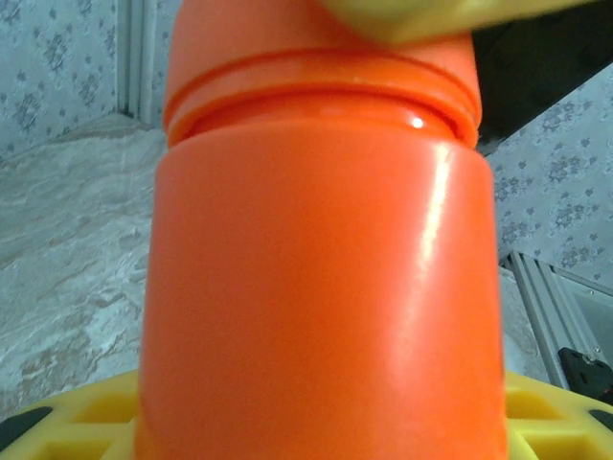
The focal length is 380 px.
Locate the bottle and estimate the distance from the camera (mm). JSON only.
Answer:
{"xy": [316, 287], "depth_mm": 47}

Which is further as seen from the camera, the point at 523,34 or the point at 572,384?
the point at 572,384

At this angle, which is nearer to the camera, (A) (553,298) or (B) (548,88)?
(B) (548,88)

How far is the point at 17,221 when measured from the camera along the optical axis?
0.382m

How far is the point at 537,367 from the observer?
45.8 cm

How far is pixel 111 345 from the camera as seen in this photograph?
315 millimetres

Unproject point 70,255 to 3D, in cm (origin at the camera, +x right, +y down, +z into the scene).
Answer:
(-24.0, 2.5, 37.1)

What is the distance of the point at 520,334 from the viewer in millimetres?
496

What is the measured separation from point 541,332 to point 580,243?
0.726 feet

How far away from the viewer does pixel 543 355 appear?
1.596 feet

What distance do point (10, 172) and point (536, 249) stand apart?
793 mm

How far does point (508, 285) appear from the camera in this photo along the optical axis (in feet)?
1.909

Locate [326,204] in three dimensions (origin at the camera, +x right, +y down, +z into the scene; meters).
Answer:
(0.002, -0.003, 0.047)

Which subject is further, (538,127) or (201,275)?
(538,127)

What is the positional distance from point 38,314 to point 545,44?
1.262 ft

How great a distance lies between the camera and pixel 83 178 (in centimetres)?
46.4

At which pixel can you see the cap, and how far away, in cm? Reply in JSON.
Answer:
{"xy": [316, 38], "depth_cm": 5.0}

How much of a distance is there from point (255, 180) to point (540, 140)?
0.640 m

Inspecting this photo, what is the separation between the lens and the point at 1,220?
0.377 meters
